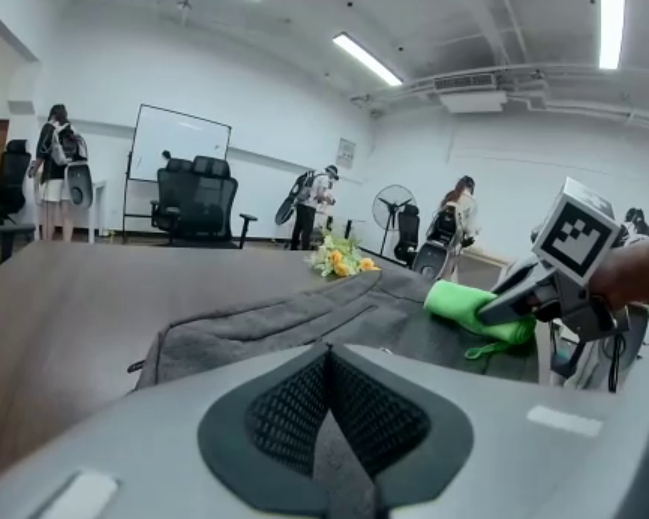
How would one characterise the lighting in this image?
Bright indoor lighting from ceiling fixtures.

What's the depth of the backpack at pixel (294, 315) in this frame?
0.30 meters.

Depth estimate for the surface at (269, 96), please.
2.90 meters.

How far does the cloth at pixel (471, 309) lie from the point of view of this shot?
0.27 meters.

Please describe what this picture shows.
A gripper holds a rolled green item above a dark grey fabric item on a table, while several people stand in the background of a white-walled room with office chairs and a whiteboard.

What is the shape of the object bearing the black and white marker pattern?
It is shaped like a cube.

